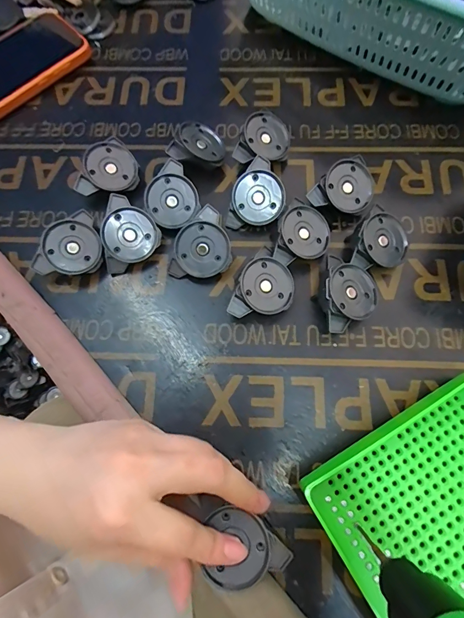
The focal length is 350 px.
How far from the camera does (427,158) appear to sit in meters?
0.31

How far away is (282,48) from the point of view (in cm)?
35.7

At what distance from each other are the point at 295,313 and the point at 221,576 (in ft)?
0.58

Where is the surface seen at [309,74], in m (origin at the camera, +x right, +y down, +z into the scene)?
(0.077, -0.232, 0.343)

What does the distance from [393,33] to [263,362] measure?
0.945ft

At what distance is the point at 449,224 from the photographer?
0.963 feet

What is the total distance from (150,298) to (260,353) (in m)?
0.10

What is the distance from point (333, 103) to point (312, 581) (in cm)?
39.1

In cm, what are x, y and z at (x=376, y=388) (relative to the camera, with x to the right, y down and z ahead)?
(10.6, 5.8, 25.3)

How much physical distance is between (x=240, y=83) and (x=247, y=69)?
0.069 ft

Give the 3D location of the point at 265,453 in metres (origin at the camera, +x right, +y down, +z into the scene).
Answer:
(0.023, 0.100, 0.241)

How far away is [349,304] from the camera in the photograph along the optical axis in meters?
0.25

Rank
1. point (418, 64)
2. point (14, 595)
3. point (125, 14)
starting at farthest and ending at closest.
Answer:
1. point (125, 14)
2. point (418, 64)
3. point (14, 595)

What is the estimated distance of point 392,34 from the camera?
284 mm

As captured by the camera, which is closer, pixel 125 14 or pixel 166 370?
pixel 166 370

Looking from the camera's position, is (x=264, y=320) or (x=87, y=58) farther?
(x=87, y=58)

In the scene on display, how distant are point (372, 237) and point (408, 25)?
171 mm

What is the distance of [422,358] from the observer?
0.26 m

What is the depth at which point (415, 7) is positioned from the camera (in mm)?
259

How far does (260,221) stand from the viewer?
0.934ft

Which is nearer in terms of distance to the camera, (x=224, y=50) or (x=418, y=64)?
(x=418, y=64)

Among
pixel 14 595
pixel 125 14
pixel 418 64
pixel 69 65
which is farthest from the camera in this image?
pixel 125 14

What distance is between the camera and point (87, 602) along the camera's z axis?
0.834 feet
